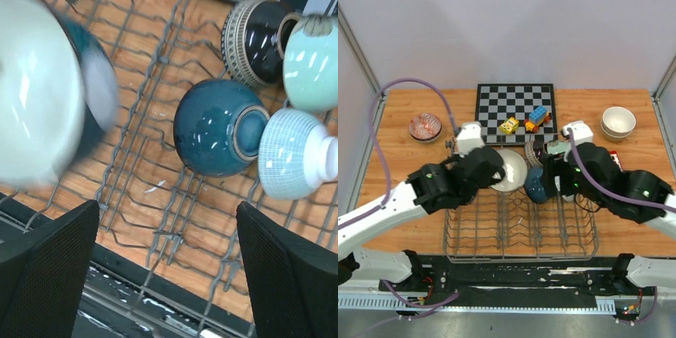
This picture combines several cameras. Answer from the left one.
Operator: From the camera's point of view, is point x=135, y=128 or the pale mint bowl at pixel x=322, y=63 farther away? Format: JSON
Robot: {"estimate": "point x=135, y=128"}
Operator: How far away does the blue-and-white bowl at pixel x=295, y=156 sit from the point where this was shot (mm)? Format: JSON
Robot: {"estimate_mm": 314}
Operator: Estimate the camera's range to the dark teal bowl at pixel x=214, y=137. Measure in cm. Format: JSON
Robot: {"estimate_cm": 32.0}
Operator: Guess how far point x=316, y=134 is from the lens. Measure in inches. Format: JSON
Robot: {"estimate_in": 12.4}
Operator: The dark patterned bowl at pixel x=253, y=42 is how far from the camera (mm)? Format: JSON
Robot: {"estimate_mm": 337}
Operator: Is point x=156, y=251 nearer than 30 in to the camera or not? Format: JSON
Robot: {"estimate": true}
